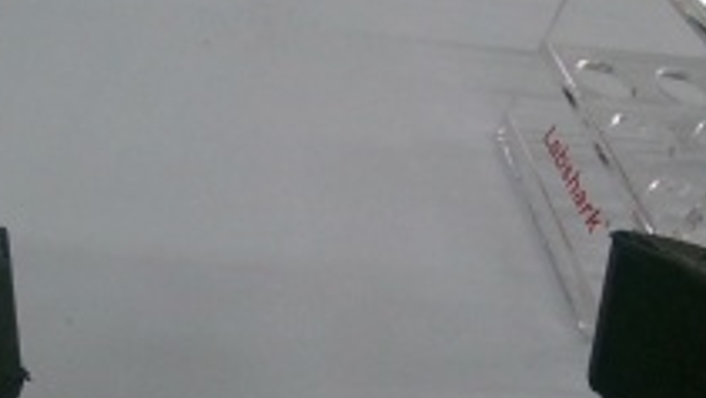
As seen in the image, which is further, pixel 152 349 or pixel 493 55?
pixel 493 55

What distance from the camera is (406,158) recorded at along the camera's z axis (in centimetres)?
22.3

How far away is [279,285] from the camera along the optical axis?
17.6 cm

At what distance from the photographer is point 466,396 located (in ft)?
0.549

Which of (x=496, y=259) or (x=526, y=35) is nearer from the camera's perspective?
(x=496, y=259)

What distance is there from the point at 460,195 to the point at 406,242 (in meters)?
0.028

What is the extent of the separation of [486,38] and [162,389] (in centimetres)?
19.0

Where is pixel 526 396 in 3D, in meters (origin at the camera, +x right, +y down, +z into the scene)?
(0.039, 0.045, 0.172)

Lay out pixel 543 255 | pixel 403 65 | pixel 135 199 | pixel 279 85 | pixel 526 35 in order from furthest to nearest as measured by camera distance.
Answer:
1. pixel 526 35
2. pixel 403 65
3. pixel 279 85
4. pixel 543 255
5. pixel 135 199

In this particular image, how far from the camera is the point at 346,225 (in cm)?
19.7

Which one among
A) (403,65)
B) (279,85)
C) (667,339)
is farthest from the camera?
(403,65)

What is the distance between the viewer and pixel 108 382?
14.5 centimetres

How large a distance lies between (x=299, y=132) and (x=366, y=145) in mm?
20

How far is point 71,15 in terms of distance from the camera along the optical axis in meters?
0.235

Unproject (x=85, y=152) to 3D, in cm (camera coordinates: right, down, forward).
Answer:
(-7.3, -1.3, 19.3)

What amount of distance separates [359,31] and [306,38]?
0.022 meters

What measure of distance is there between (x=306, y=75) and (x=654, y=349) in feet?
0.543

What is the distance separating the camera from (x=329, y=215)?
198 mm

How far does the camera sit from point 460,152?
9.12 inches

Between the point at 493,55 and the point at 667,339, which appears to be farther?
the point at 493,55

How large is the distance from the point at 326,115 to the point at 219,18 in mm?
58

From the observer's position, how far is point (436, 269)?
0.194 meters

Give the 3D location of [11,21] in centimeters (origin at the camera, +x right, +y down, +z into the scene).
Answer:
(-11.0, -5.8, 22.5)
